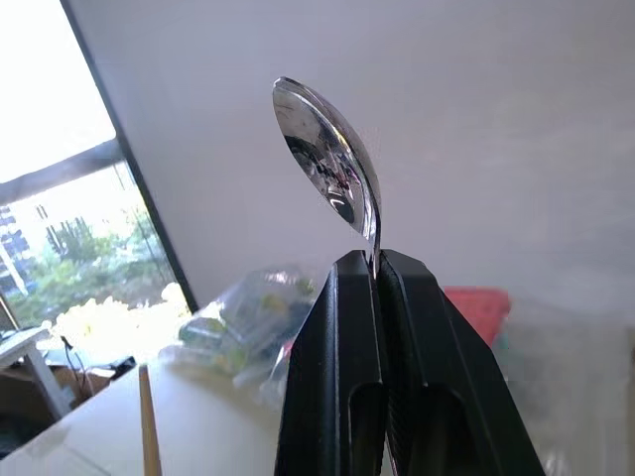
Locate the metal spoon with one point. It may not be in the frame, in which case answer N/A.
Answer: (331, 164)
